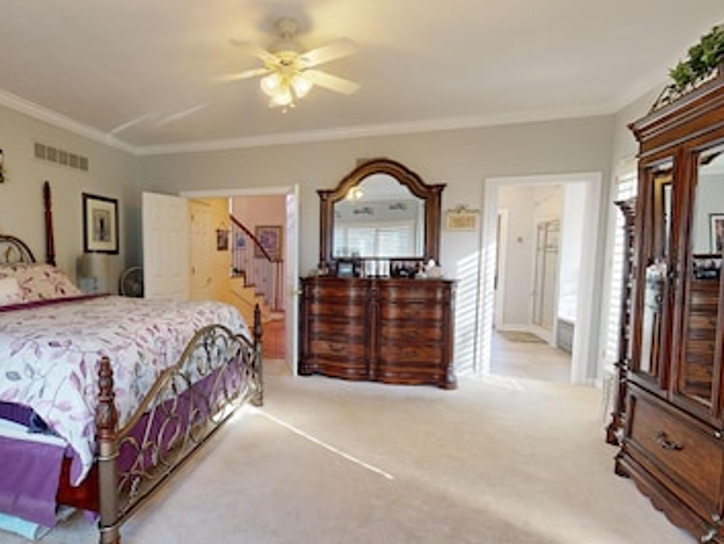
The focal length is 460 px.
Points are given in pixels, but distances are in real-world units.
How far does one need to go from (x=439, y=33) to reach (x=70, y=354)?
9.40 feet

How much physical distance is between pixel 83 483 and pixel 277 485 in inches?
44.1

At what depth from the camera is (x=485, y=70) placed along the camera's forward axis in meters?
3.87

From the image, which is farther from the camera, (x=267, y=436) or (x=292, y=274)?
(x=292, y=274)

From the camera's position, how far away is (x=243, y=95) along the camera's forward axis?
3.87 metres

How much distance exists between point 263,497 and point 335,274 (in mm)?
3013

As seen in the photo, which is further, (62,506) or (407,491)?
(407,491)

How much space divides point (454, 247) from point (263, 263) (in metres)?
4.53

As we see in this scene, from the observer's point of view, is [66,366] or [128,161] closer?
[66,366]

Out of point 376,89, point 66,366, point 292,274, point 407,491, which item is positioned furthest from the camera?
point 292,274

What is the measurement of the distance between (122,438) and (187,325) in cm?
101

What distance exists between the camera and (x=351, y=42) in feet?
10.1

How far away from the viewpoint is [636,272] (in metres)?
3.18

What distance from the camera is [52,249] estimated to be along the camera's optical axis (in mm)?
3945

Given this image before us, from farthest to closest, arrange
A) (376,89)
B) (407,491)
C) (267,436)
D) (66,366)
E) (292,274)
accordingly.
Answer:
1. (292,274)
2. (376,89)
3. (267,436)
4. (407,491)
5. (66,366)

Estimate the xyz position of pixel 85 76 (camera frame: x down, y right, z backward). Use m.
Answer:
(-1.53, -2.17, -3.20)

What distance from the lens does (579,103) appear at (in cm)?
494

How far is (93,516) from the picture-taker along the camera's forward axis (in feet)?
6.62

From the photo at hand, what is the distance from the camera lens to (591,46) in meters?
3.60

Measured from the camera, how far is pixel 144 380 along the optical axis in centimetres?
215

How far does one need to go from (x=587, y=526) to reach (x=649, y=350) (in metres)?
1.05

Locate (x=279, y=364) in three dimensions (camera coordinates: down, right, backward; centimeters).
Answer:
(113, -106, -544)

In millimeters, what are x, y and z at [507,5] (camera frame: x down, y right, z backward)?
(-1474, 732, -2874)
